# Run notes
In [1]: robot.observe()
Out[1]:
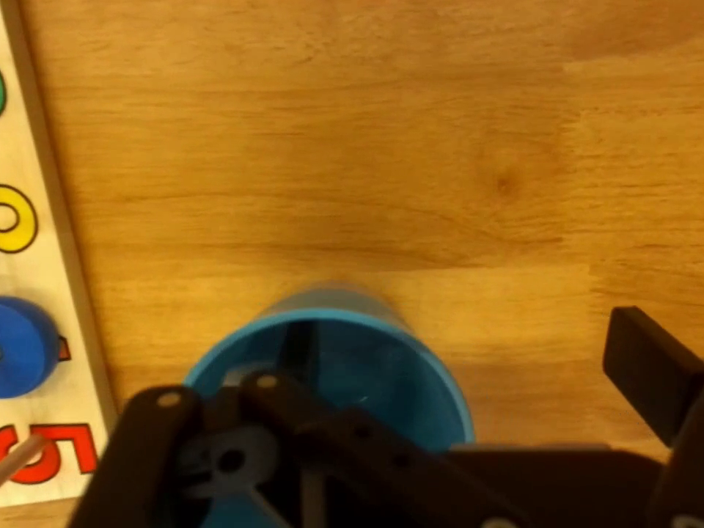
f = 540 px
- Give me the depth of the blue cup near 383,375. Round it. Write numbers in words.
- twenty-one centimetres
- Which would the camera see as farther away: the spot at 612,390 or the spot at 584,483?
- the spot at 612,390
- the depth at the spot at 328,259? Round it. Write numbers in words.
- twenty-one centimetres
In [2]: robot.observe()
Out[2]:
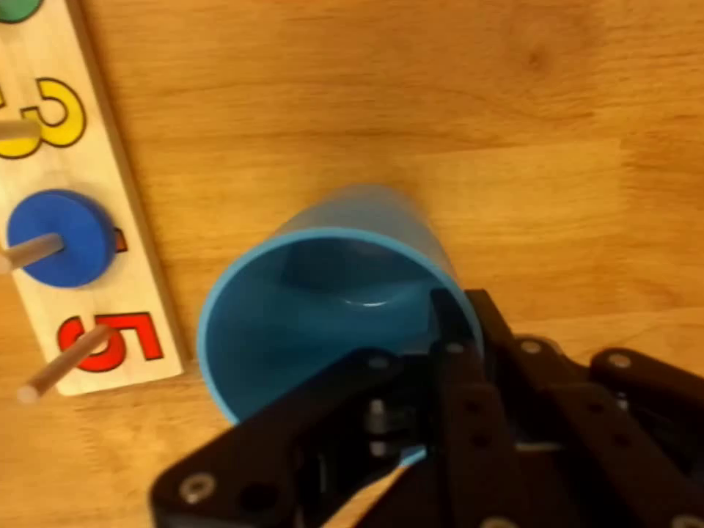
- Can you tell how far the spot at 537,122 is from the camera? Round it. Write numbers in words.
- twenty-one centimetres
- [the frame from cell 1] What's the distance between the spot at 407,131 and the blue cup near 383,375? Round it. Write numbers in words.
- nine centimetres
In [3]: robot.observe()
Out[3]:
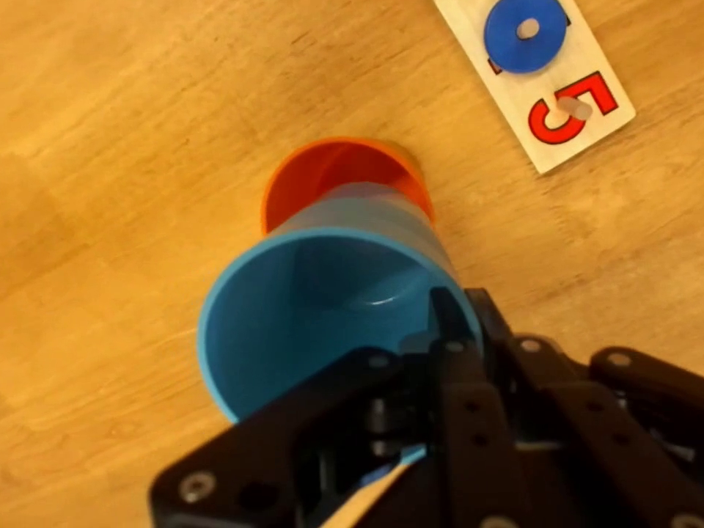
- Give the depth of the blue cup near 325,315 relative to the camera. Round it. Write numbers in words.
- twenty-two centimetres
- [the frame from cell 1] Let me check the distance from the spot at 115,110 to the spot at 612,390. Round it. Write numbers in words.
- twenty-two centimetres
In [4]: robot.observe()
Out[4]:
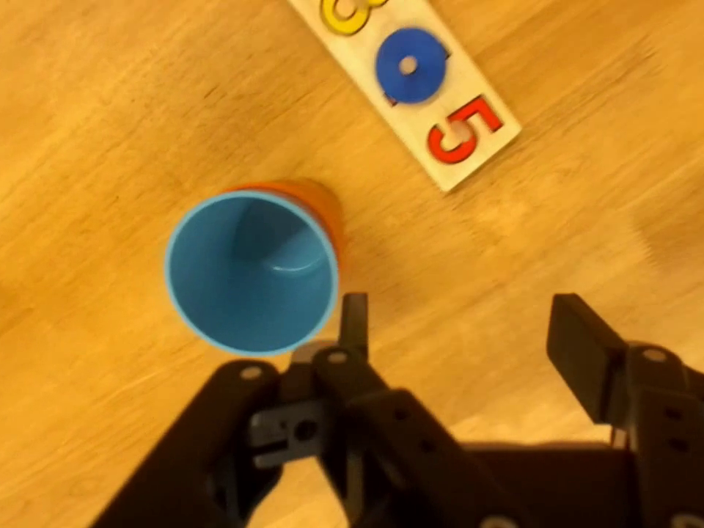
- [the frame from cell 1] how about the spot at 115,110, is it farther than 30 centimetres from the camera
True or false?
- false
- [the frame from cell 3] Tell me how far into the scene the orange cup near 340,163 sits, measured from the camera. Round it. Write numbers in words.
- twenty-seven centimetres
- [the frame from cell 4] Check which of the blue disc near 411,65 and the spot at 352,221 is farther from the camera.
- the spot at 352,221
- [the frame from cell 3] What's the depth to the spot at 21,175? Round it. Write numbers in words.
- thirty-five centimetres
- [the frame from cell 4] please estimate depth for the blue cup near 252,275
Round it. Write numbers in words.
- thirty-two centimetres
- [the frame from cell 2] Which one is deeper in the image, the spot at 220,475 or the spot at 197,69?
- the spot at 197,69
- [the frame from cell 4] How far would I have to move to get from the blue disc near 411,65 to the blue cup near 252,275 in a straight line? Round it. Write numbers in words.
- fifteen centimetres
